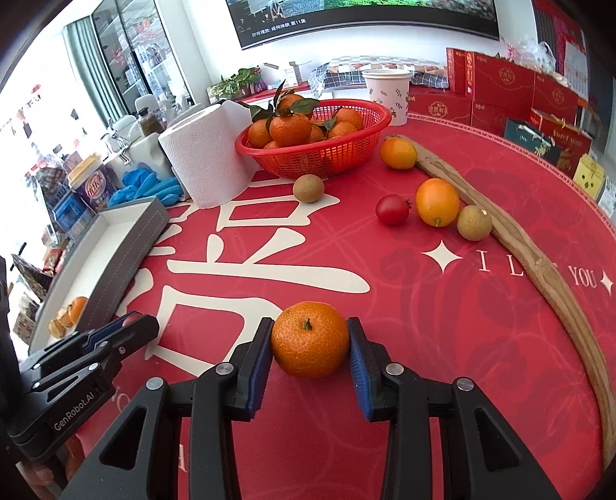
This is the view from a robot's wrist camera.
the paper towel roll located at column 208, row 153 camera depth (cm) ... 19.8
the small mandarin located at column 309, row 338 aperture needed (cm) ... 3.4
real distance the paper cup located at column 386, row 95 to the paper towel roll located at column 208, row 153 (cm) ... 24.1
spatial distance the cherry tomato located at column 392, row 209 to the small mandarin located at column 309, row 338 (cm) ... 11.0
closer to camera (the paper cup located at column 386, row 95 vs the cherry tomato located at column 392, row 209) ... cherry tomato
